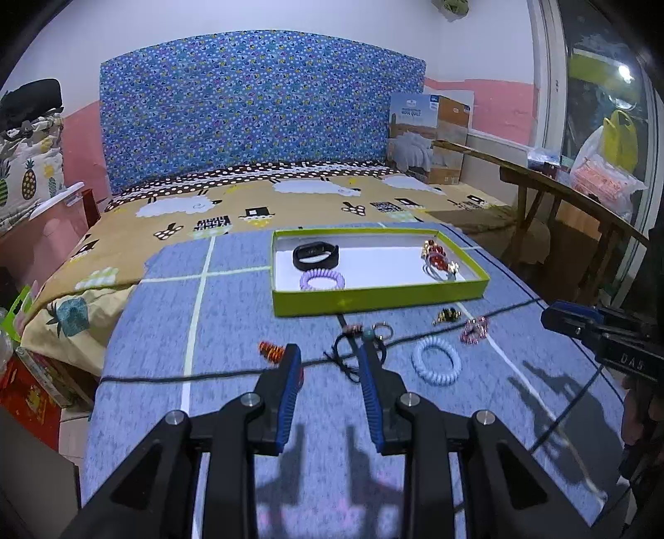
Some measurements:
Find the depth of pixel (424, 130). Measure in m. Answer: About 1.093 m
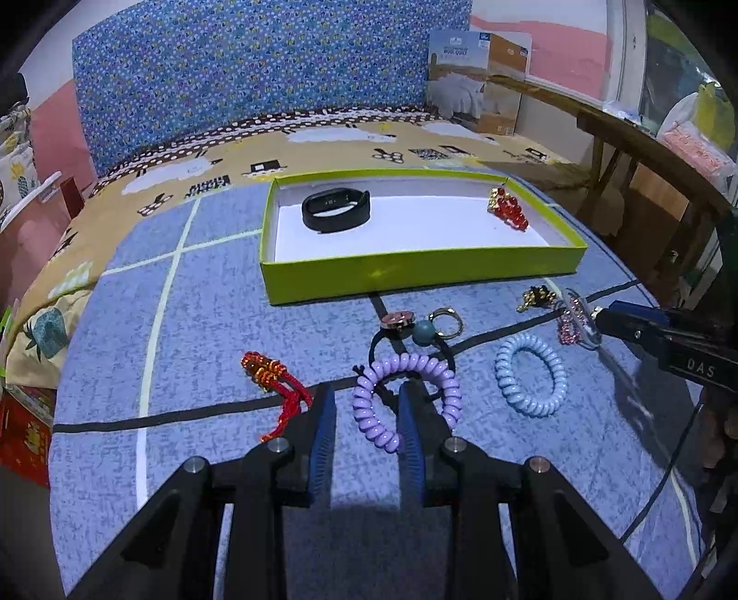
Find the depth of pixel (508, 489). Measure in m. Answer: About 0.061 m
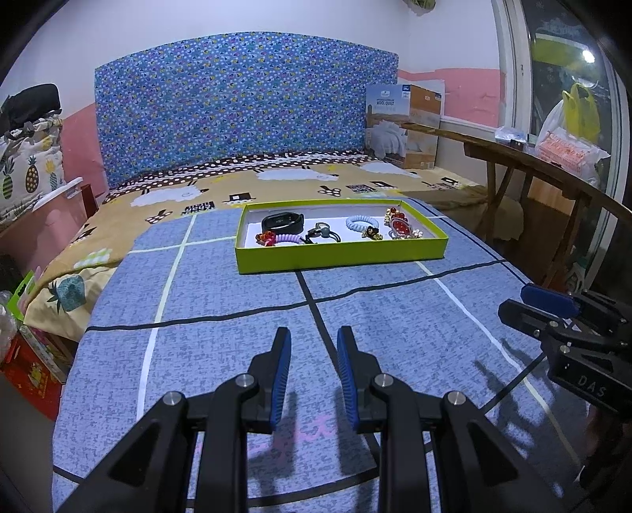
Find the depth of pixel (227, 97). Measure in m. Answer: About 1.026 m
